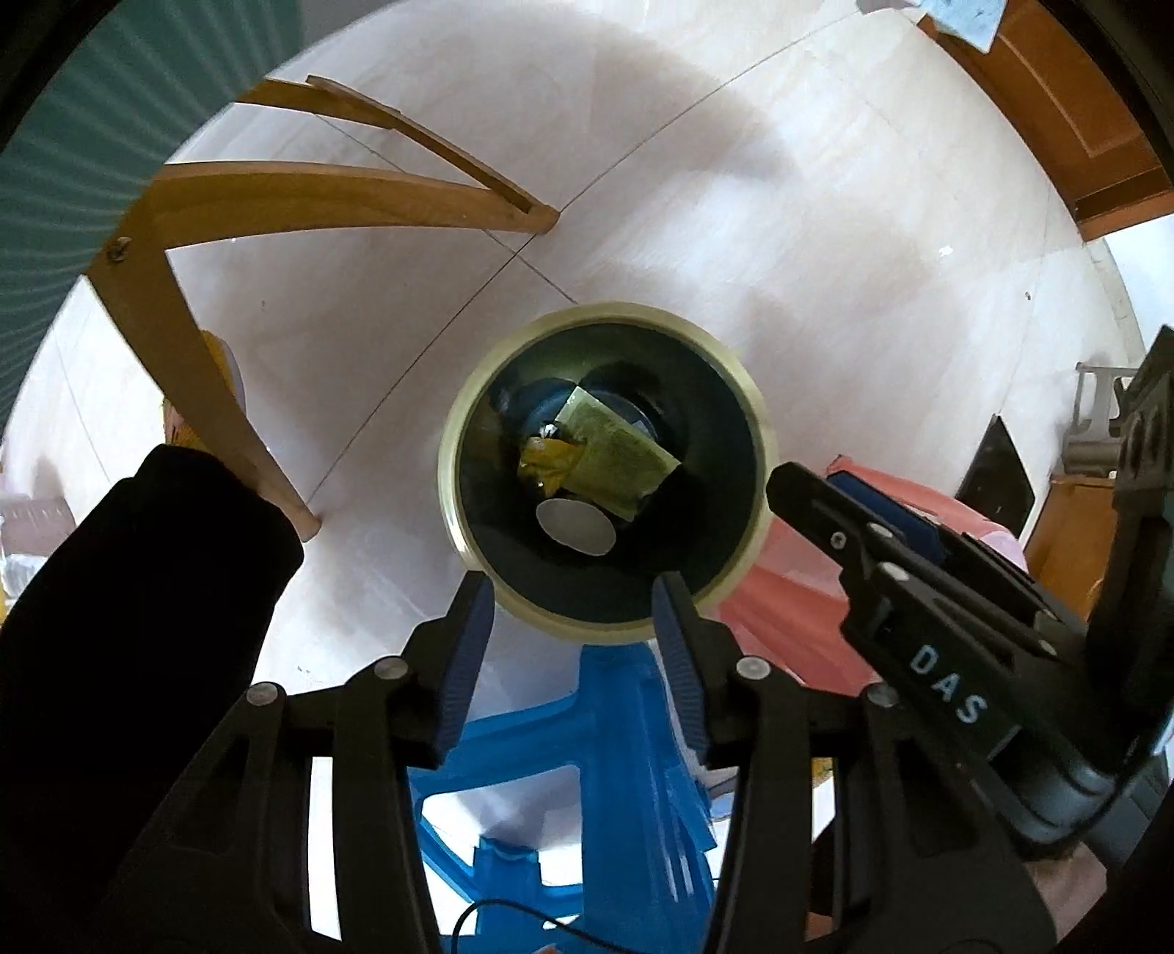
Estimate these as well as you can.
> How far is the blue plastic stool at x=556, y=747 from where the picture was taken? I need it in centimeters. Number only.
42.3
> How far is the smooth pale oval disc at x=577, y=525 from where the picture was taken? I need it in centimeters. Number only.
50.8
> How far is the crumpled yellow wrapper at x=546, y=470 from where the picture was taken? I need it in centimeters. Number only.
50.5
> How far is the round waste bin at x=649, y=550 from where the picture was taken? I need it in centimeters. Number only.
47.8
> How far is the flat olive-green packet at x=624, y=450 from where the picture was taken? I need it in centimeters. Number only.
51.4
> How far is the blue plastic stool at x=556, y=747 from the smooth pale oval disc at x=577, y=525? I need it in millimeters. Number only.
256
